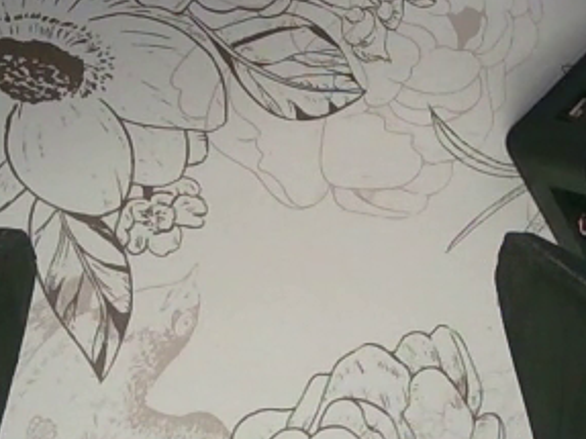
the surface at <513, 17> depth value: 25 centimetres
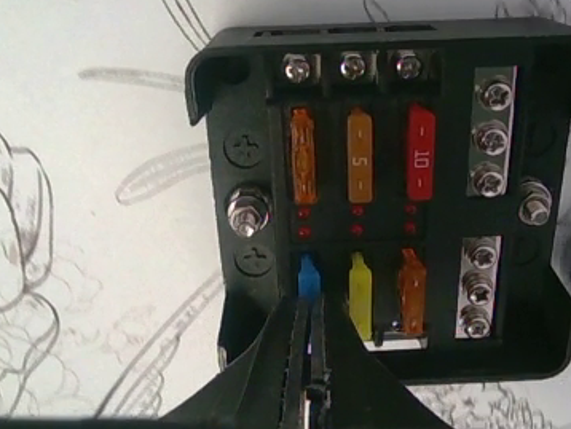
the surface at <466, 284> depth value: 15 centimetres
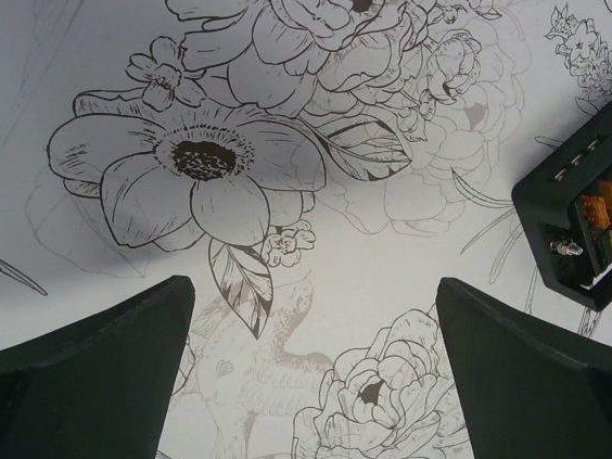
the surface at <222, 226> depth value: 17 centimetres
